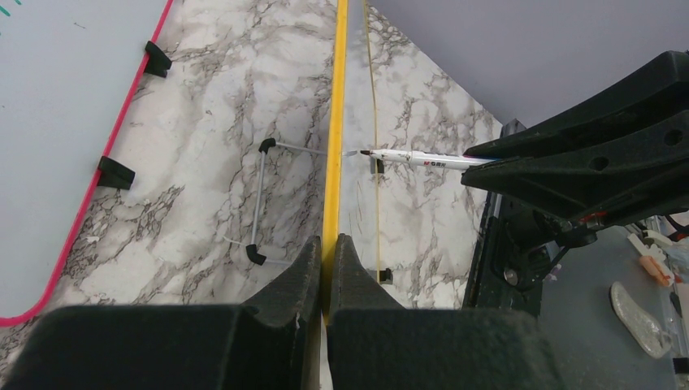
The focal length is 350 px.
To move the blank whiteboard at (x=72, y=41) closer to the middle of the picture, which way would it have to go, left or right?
right
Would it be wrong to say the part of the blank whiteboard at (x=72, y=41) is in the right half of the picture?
yes
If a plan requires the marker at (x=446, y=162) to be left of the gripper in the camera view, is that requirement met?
no
